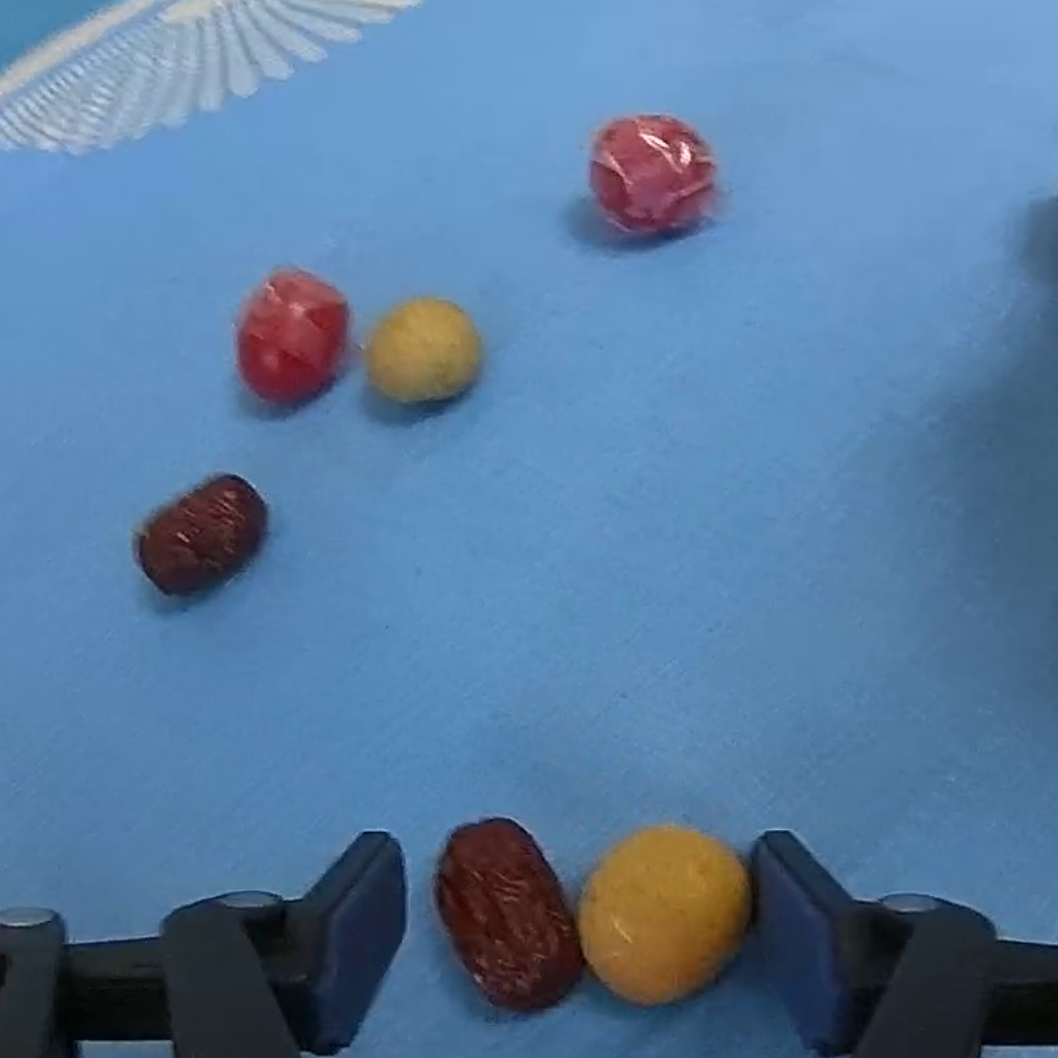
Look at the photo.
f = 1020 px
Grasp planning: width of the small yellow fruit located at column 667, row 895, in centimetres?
2.4
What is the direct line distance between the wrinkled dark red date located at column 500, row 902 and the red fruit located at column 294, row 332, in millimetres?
148
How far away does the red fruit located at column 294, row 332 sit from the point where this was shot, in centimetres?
23.5
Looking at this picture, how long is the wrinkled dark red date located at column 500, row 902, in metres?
0.033
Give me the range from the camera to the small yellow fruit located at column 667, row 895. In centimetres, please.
14.1
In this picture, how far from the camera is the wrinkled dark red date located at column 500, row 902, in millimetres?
161
